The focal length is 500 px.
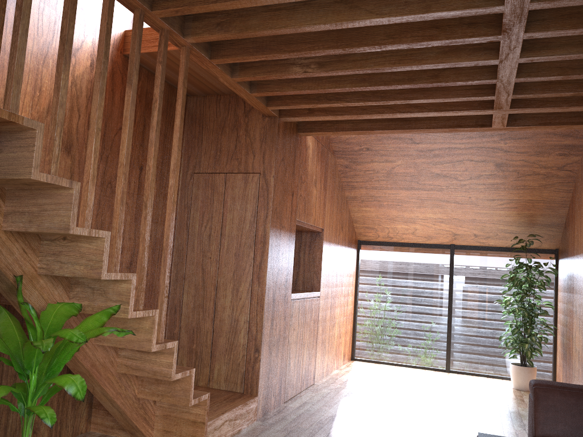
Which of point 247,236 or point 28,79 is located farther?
point 247,236

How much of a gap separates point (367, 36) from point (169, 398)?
2259mm

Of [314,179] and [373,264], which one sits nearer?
[314,179]

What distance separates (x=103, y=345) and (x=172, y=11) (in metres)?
1.68

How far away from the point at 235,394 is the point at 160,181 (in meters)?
1.70

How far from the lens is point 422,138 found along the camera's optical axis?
16.4 ft

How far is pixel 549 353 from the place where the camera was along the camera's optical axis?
5.81 m

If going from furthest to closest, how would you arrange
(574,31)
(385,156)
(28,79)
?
(385,156), (28,79), (574,31)

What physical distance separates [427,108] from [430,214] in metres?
2.51

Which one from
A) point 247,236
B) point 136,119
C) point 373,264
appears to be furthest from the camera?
point 373,264

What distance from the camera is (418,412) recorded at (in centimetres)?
422

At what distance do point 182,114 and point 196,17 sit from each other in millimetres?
501

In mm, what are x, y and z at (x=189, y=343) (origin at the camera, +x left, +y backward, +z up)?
(865, -3954, -961)

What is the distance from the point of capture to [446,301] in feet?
20.5

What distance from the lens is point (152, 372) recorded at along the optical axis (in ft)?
8.84

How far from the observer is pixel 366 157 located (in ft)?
17.7

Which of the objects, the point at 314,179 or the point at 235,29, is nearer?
the point at 235,29

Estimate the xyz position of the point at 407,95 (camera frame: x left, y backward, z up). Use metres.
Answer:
(-0.72, -3.36, 0.84)

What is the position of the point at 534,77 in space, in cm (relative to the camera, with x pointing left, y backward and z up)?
(-132, -285, 82)

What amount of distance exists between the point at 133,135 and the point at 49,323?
1.81m

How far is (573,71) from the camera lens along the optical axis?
2.79 m

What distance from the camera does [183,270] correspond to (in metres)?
4.05

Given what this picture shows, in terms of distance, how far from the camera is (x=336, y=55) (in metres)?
2.96
